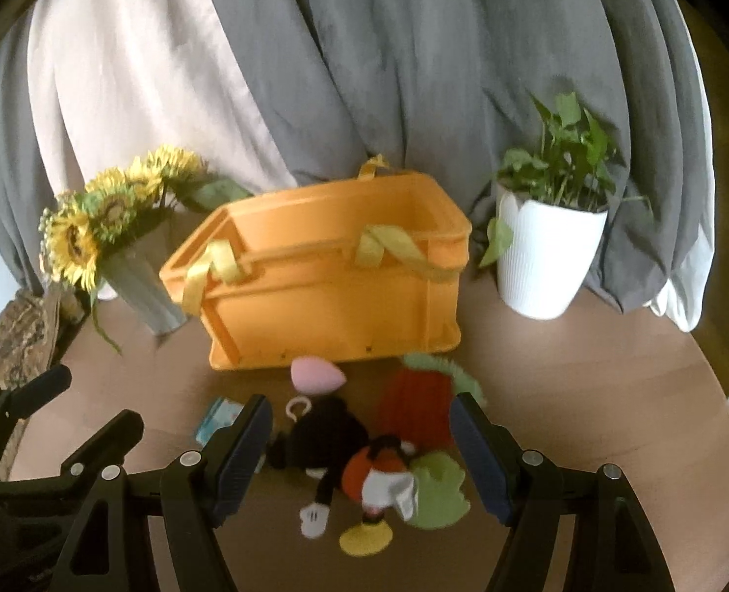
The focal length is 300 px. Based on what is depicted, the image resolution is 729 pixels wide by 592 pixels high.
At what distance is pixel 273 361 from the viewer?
314 millimetres

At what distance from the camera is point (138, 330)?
1.371 ft

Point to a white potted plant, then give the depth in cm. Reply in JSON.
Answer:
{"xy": [547, 253], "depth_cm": 27.5}

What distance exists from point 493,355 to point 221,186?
0.430m

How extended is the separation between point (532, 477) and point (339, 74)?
42.9 centimetres

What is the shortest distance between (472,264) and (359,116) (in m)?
0.274

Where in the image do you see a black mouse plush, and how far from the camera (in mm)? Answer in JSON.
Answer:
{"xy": [351, 464], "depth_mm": 170}

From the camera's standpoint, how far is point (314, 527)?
0.489 ft

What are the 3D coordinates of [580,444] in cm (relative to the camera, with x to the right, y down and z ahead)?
(20.3, 13.4, 20.3)

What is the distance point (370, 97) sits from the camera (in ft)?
1.120

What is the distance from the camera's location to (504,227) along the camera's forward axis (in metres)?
0.274

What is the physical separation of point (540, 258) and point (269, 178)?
39.6 centimetres

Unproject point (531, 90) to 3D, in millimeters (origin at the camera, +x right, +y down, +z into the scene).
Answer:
(220, -275, 285)

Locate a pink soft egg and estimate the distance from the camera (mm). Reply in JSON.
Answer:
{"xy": [314, 374], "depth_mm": 279}

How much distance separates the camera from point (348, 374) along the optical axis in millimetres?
308

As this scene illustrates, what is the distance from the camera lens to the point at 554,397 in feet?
0.820

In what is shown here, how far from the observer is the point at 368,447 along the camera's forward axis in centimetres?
17.7

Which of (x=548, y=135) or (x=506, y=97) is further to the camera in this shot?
(x=506, y=97)

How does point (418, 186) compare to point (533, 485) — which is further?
point (418, 186)
